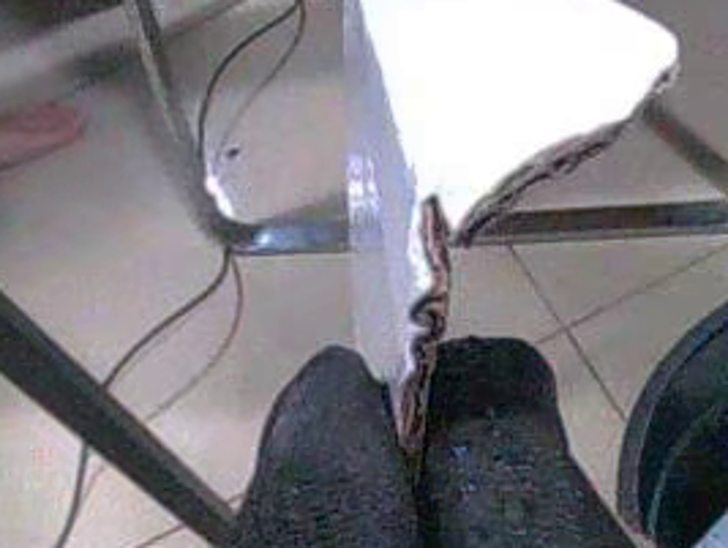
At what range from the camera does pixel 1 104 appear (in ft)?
3.796

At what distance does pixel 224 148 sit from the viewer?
103.5 cm

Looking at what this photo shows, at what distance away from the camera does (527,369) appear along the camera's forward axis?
8.7 centimetres

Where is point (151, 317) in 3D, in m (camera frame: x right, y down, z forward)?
(-0.185, 0.039, 0.956)

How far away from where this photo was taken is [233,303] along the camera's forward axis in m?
0.937

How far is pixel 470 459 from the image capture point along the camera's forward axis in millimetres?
74

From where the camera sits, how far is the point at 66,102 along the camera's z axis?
1.130 metres

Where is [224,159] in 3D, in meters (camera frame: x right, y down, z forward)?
(-0.130, -0.105, 1.029)

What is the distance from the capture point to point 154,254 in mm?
991

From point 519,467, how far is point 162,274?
36.34 inches

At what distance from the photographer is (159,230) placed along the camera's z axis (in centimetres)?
100.4

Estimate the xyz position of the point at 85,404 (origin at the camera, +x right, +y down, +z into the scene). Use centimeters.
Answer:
(-14.1, 6.7, 55.2)

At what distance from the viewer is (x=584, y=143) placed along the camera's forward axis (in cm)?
8.2

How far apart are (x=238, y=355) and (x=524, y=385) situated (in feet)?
2.741

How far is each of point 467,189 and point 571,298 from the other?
79.3cm
